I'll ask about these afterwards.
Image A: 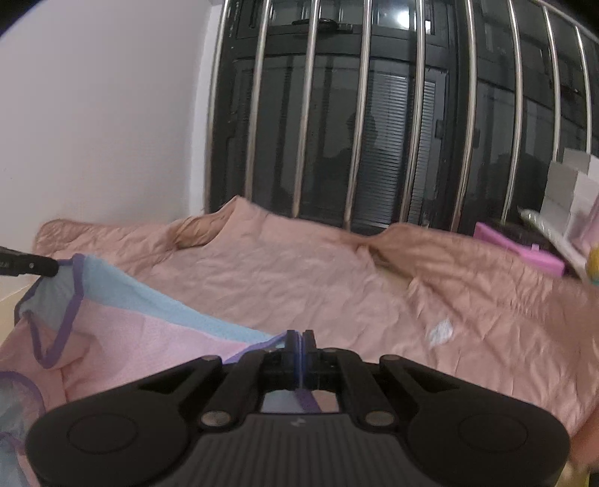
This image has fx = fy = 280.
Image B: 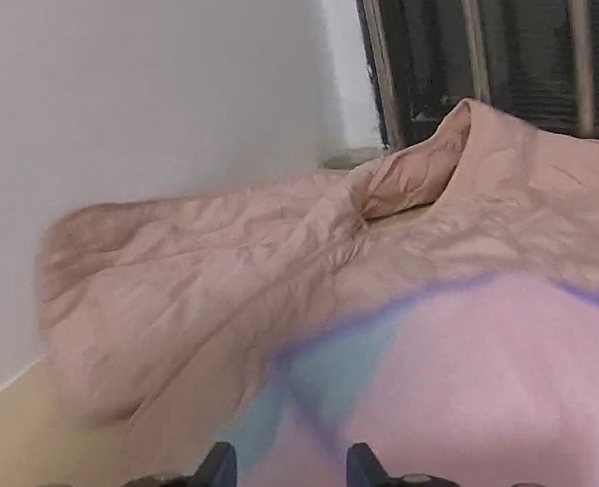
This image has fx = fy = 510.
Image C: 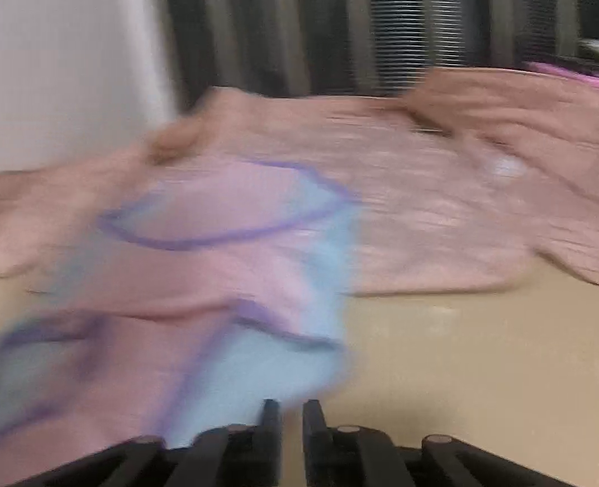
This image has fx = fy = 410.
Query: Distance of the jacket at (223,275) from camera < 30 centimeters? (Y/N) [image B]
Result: N
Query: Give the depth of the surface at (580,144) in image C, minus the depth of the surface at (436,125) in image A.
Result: -16.3 centimeters
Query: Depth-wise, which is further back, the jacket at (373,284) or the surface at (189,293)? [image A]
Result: the jacket at (373,284)
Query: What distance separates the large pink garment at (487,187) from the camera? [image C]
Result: ~41.4 centimeters
